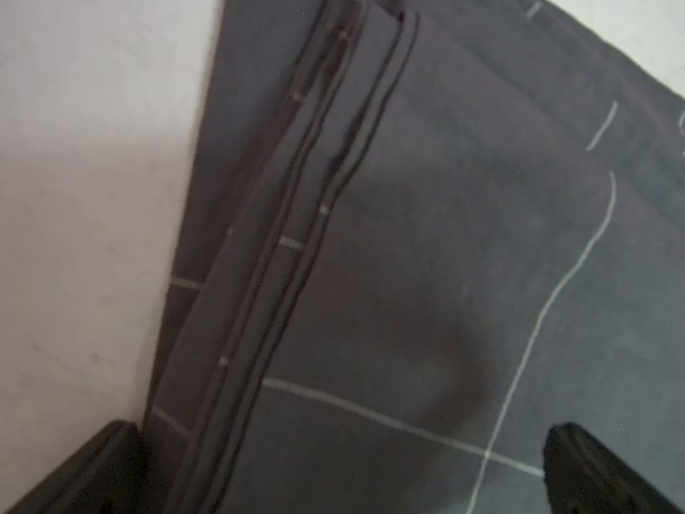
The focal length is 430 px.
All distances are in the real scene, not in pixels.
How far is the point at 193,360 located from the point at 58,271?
0.111 feet

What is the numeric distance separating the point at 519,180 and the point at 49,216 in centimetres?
11.1

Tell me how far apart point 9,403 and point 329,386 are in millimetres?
69

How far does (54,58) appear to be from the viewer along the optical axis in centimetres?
8.4

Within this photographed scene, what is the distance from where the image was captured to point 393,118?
100 millimetres

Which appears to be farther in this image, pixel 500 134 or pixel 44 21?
pixel 500 134

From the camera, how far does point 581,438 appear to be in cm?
9.1

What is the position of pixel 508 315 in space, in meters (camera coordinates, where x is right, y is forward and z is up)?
(0.045, 0.117, -0.014)

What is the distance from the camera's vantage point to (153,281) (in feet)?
0.321

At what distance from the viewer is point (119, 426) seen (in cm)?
9.7

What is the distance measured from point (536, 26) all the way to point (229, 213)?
0.302ft

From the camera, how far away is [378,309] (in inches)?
4.27

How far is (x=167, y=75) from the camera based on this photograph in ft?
0.297

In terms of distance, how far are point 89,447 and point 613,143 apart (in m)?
0.147

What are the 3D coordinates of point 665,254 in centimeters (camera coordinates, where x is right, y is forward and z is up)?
(9.5, 12.6, 0.1)

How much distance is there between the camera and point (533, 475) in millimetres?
129

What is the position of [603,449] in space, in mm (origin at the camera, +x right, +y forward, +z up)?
(50, 87, -34)

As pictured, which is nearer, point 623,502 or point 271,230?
point 623,502

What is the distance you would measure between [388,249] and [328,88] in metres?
0.039

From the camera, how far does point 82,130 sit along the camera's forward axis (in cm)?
8.8

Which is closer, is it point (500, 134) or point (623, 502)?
point (623, 502)
